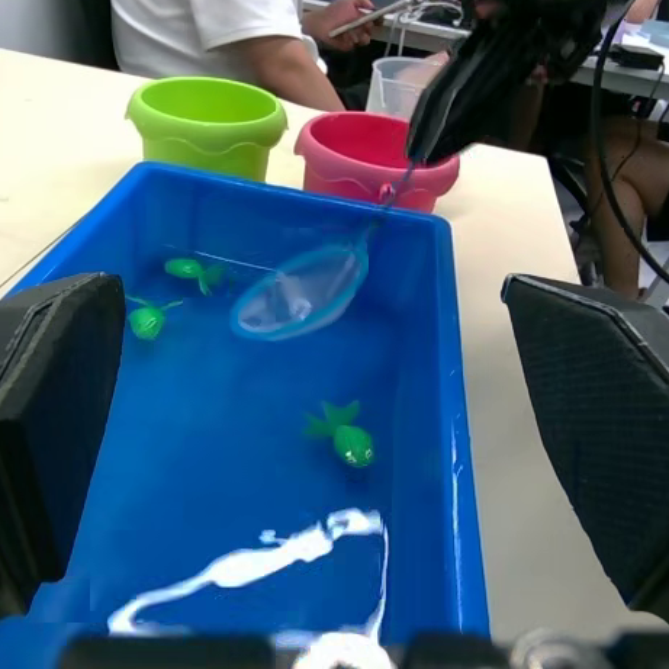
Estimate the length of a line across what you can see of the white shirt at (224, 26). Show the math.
Actual span ≈ 30.0 cm
Endpoints: (113, 26), (301, 26)
Apparent span = 301 - 113 = 188 px
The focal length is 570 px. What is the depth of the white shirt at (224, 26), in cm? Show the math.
Depth = focal length · actual span / apparent span = 570 · 30.0 / 188 = 91.0 cm
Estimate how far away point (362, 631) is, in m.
0.206
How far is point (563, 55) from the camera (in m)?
0.255
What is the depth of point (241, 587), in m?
0.215
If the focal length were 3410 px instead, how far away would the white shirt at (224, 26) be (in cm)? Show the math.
Depth = focal length · actual span / apparent span = 3410 · 30.0 / 188 = 544.1 cm
